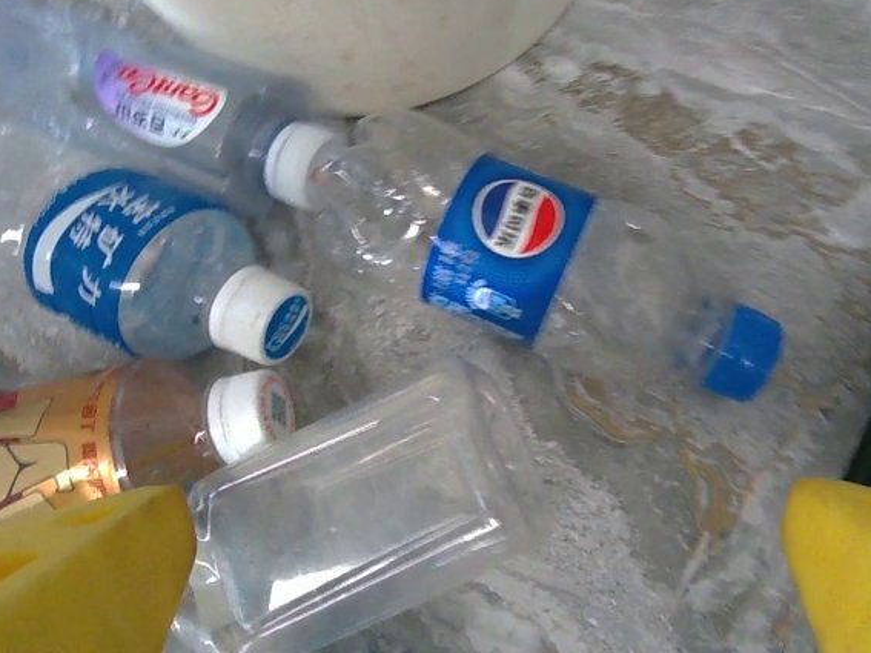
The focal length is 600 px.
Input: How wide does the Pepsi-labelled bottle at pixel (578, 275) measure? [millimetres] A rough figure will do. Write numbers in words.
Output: fifty-one millimetres
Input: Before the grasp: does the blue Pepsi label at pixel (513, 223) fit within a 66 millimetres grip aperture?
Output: yes
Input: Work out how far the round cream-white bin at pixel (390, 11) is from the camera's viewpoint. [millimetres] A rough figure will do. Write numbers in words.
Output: two hundred ten millimetres
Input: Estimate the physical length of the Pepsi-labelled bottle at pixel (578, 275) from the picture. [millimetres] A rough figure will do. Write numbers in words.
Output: one hundred eighty-three millimetres
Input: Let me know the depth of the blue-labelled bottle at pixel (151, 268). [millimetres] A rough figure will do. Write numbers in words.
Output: one hundred ninety-four millimetres
